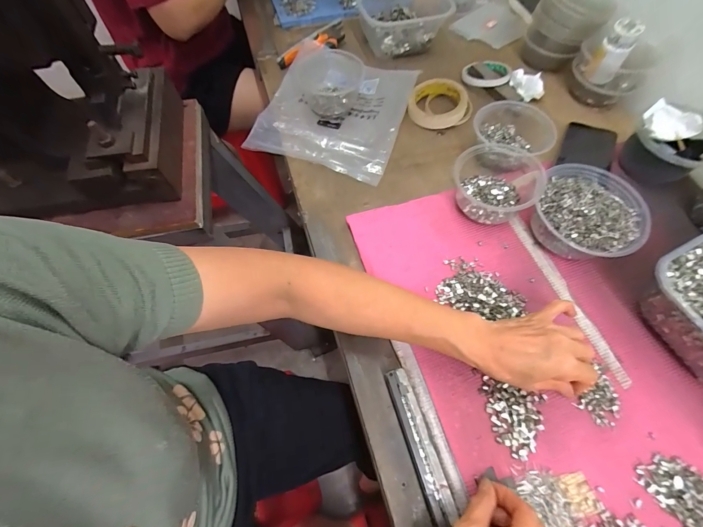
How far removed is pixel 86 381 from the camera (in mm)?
199

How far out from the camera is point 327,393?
575 mm

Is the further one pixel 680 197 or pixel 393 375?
pixel 680 197

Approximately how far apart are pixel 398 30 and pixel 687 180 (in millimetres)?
533

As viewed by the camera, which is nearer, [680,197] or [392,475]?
[392,475]

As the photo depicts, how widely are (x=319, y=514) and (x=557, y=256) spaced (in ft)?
2.88

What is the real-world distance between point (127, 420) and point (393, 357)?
0.868 ft

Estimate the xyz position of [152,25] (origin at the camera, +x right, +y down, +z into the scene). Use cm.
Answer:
(-40.8, -48.7, 65.9)

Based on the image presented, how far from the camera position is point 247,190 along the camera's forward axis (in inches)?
33.88

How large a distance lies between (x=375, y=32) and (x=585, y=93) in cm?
39.4

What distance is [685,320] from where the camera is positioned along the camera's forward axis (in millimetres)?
338

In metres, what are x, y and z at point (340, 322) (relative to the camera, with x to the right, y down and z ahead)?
(-0.011, 0.062, 0.335)

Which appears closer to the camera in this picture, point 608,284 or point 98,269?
point 98,269

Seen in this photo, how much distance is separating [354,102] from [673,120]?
17.81 inches

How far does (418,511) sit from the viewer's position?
12.57 inches

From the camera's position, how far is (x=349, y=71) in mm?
577

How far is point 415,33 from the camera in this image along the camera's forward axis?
609mm

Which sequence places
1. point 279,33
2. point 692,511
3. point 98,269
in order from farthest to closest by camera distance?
point 279,33 → point 692,511 → point 98,269

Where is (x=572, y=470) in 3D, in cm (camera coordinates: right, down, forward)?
(22.4, 21.0, 32.5)

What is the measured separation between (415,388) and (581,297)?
0.810 feet

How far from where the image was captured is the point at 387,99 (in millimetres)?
565

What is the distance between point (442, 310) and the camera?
0.33 meters

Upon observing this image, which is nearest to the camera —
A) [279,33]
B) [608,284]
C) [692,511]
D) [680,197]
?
[692,511]
